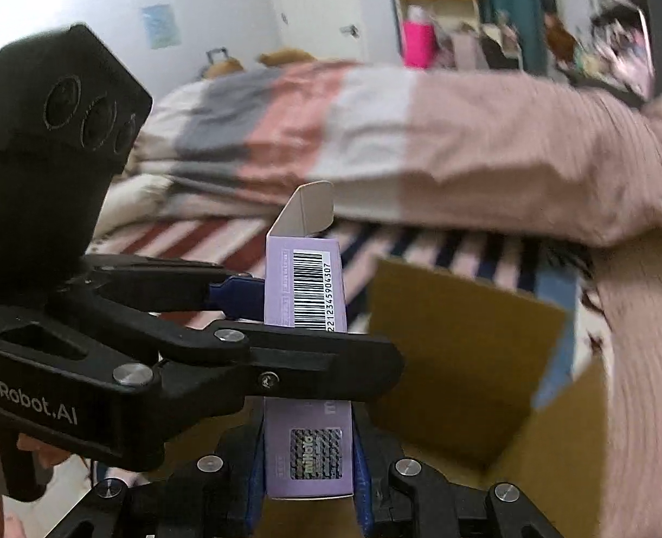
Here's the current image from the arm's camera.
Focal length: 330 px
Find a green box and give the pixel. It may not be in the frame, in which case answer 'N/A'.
N/A
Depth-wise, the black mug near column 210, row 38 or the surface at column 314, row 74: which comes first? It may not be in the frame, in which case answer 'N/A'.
N/A
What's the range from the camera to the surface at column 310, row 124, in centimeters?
57.5
